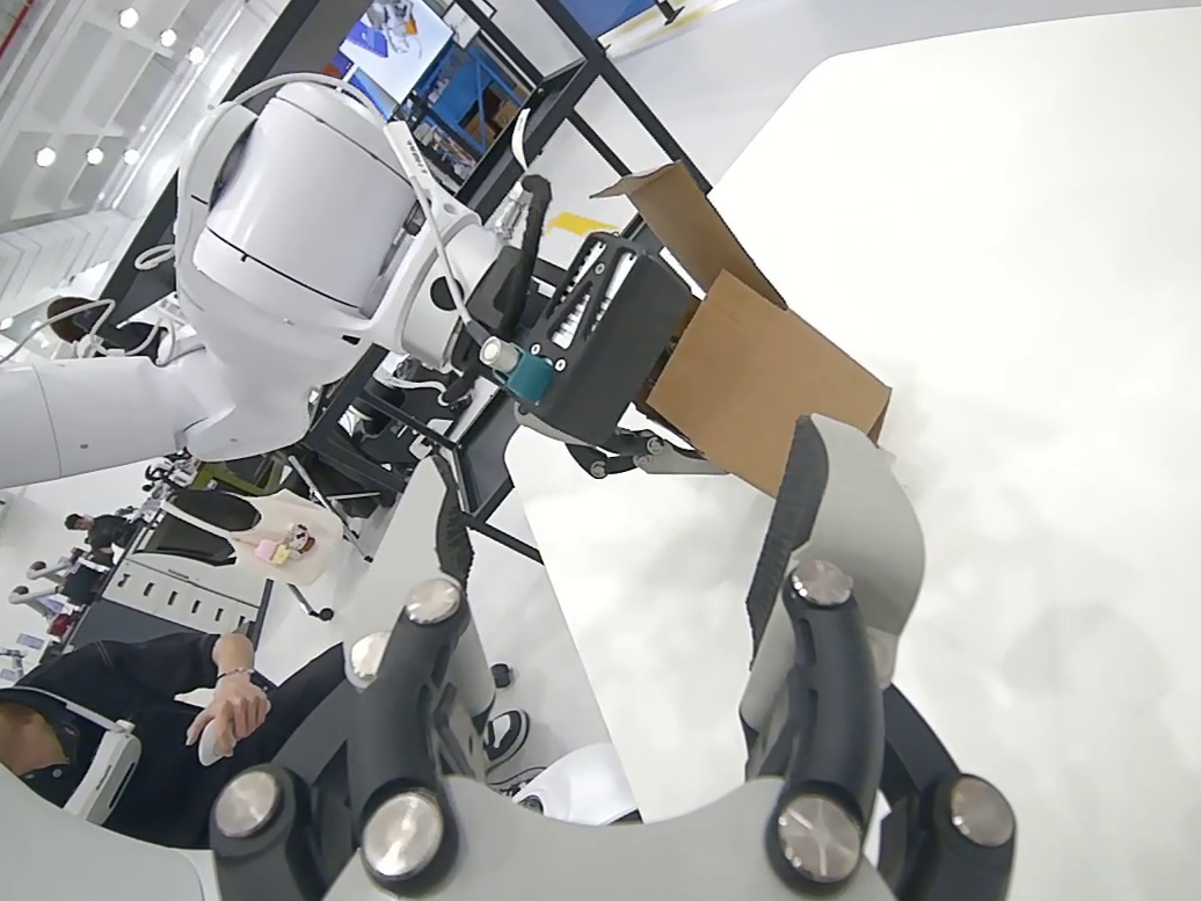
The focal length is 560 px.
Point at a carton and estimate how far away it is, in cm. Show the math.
Position in the image: (748, 364)
Endpoints: (646, 400), (772, 283)
Apparent size = sqrt((772 - 646)**2 + (400 - 283)**2) = 172 px
Real size ~ 8.4 cm
Depth = focal length * real size / apparent size = 560 * 8.4 / 172 = 27.3 cm
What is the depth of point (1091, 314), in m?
0.281
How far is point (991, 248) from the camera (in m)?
0.345
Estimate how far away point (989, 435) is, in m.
0.289
